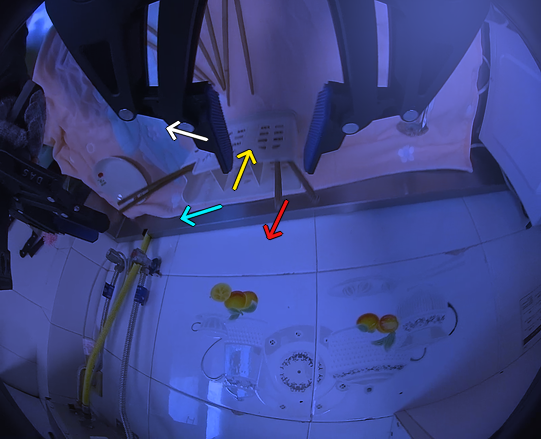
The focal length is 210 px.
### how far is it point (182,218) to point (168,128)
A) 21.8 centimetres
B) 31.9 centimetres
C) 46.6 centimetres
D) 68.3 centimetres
A

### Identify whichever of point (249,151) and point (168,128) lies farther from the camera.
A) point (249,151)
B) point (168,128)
B

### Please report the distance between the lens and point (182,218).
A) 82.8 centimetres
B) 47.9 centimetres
B

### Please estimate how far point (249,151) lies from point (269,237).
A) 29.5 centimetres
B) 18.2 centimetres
B

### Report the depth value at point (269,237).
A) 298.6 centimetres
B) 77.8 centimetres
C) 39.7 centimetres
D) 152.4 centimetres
C

